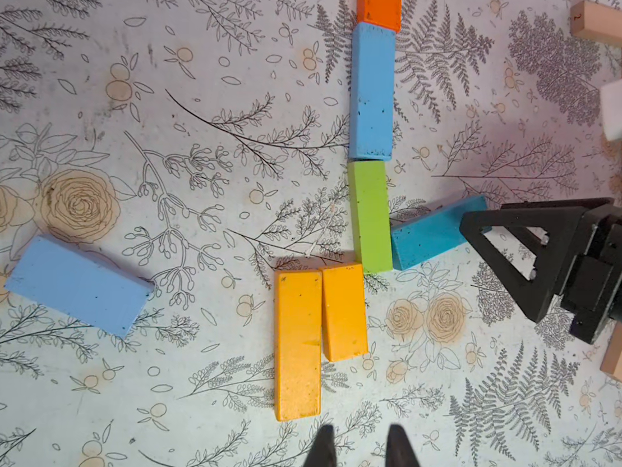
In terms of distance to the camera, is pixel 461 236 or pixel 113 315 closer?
pixel 113 315

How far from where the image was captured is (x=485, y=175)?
299mm

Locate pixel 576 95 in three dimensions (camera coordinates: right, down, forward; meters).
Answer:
(0.255, -0.123, 0.324)

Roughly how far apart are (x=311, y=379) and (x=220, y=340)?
0.063 meters

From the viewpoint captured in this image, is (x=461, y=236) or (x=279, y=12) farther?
(x=461, y=236)

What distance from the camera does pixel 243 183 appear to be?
249mm

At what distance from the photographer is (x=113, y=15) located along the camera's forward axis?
0.747ft

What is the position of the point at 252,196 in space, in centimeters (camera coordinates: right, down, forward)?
(-3.6, -2.2, 25.1)

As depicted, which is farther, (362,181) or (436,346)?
(436,346)

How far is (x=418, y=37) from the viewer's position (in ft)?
0.912

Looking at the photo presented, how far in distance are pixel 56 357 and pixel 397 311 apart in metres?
0.210

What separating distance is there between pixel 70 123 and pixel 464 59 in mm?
273

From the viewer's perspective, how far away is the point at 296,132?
10.12 inches

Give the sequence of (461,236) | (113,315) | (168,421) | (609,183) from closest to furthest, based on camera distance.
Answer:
(113,315), (168,421), (461,236), (609,183)

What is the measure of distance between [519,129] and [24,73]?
34.3 centimetres

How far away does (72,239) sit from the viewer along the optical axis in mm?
228

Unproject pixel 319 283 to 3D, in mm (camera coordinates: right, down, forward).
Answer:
(7, 31, 251)

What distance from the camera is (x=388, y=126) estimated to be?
260 millimetres

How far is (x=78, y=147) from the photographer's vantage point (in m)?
0.227

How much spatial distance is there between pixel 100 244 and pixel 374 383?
199 millimetres

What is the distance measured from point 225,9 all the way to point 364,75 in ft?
0.310

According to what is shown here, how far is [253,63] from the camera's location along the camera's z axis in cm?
24.8

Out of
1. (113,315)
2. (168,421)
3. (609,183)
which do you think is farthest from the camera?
(609,183)
